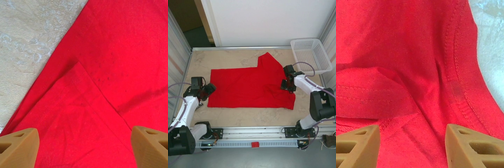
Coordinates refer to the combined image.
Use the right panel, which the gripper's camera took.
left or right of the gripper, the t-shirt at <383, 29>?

Left

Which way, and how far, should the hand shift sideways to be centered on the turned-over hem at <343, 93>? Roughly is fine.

Left: 5 cm

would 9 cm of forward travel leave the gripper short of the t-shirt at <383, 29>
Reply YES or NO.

NO

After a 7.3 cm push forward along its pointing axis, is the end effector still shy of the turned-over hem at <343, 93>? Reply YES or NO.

NO

